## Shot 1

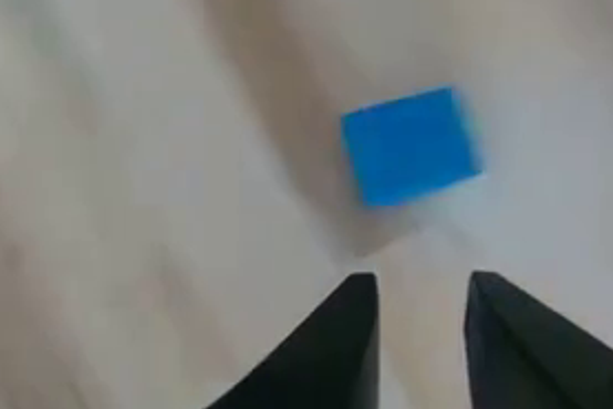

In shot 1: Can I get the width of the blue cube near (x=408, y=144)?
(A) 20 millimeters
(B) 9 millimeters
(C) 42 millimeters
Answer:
(C)
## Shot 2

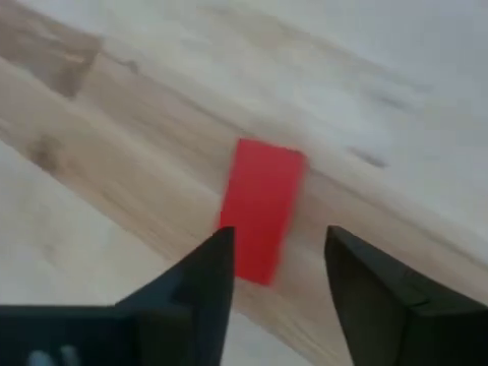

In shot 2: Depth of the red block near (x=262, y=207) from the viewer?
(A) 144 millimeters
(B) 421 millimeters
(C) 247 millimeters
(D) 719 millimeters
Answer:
(A)
